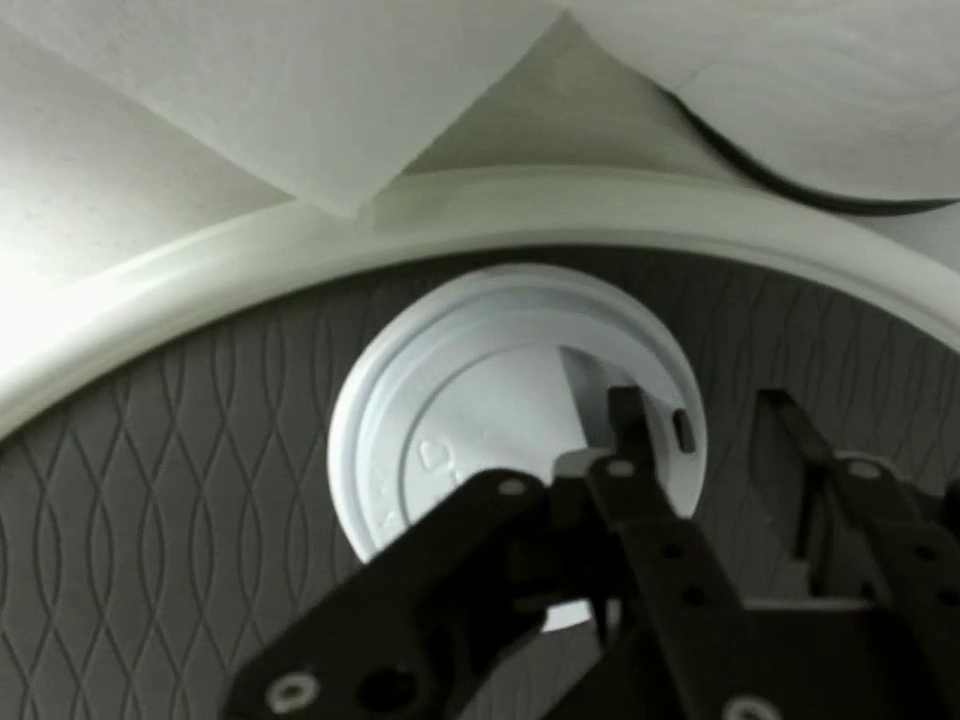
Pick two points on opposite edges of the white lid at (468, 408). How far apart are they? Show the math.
Actual size: about 8.4 cm
Endpoints: (329, 428), (694, 377)
Size in pixels = sqrt((694 - 329)^2 + (428 - 377)^2) = 369 px
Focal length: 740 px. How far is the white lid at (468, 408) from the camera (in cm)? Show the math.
Distance = focal length * actual size / size in pixels = 740 * 8.4 / 369 = 16.8 cm
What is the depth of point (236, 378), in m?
0.164
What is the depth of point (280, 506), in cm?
17.1
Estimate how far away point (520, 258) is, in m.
0.173
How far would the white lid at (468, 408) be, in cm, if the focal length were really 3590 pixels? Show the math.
Distance = focal length * actual size / size in pixels = 3590 * 8.4 / 369 = 81.7 cm
